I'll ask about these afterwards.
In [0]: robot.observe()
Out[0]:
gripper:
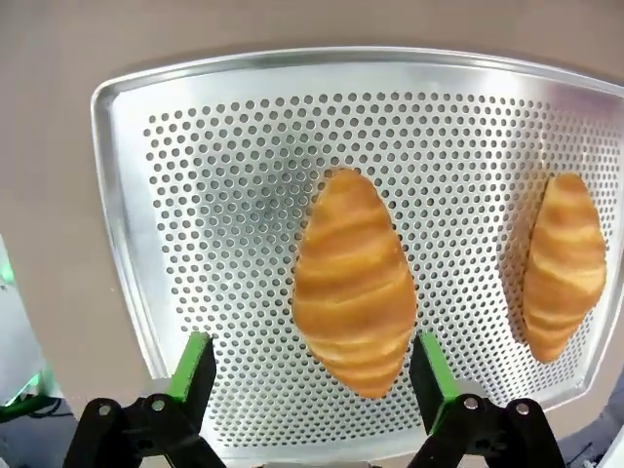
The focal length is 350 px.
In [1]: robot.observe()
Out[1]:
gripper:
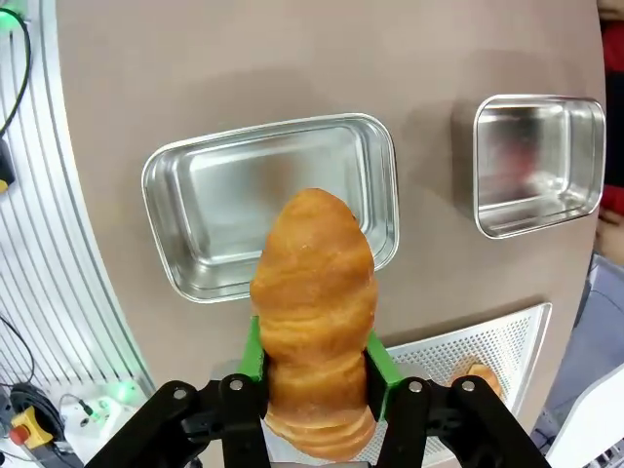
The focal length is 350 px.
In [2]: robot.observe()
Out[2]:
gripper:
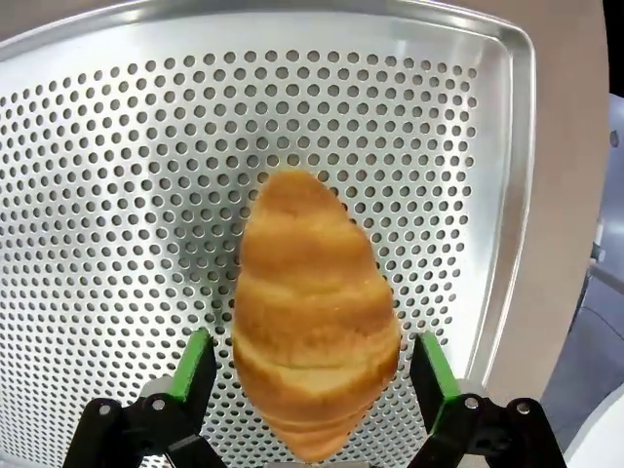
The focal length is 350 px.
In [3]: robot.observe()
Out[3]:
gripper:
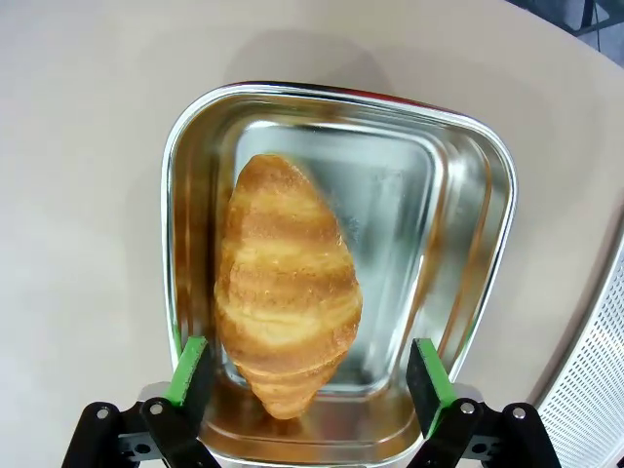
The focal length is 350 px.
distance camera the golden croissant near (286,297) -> Roughly 0.139 m
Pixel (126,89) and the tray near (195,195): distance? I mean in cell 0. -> Roughly 0.077 m
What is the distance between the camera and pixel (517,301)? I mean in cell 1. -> Roughly 0.397 m
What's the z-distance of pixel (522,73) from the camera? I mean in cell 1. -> Roughly 0.289 m
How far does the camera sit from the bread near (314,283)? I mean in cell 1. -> Roughly 0.110 m
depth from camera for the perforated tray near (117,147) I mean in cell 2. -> Roughly 0.127 m
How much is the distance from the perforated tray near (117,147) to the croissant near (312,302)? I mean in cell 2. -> Roughly 0.101 m
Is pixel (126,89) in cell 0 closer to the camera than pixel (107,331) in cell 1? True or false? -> True
